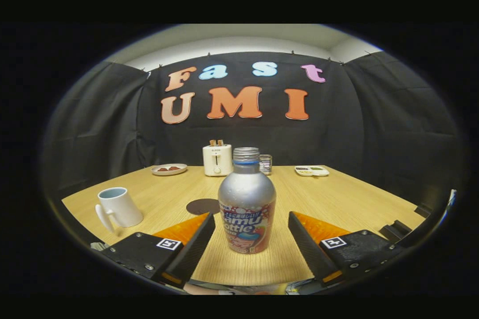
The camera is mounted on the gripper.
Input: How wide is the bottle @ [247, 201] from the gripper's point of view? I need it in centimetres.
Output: 6.6 centimetres
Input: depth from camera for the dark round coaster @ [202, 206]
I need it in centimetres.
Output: 37.0 centimetres
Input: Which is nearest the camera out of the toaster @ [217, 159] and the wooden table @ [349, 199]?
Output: the wooden table
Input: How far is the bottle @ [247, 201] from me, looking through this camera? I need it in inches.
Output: 5.9 inches
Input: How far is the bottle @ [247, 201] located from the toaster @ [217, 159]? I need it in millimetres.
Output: 482 millimetres
